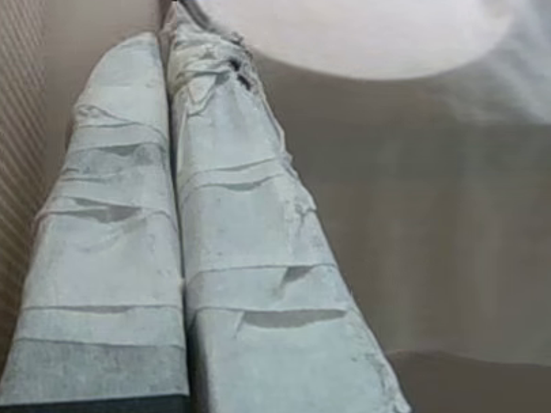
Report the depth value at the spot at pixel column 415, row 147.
24.9 in
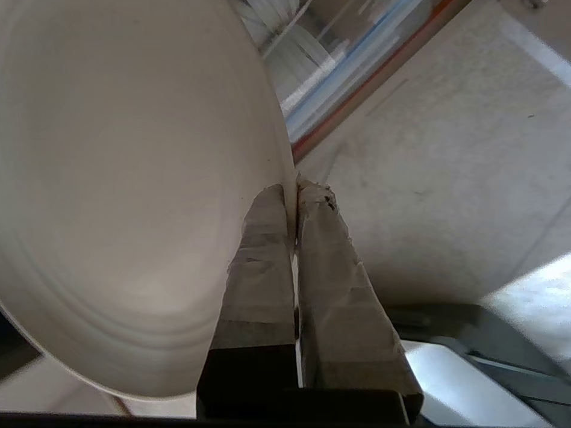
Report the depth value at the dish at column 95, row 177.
7.3 in
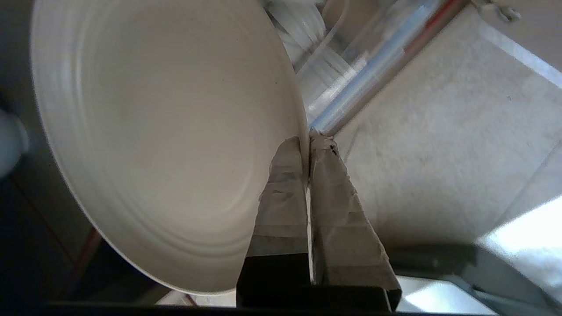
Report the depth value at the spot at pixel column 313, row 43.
14.9 in
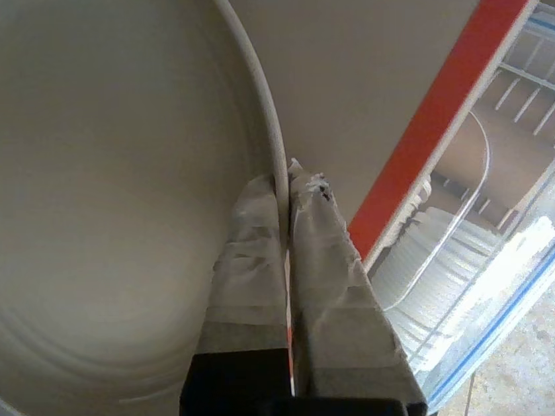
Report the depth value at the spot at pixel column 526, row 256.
10.9 in
